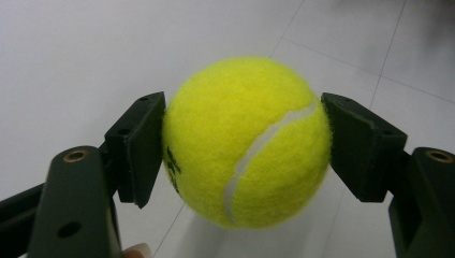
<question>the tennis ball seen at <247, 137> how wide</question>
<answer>~6.1 cm</answer>
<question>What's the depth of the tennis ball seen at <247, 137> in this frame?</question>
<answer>~7.2 cm</answer>
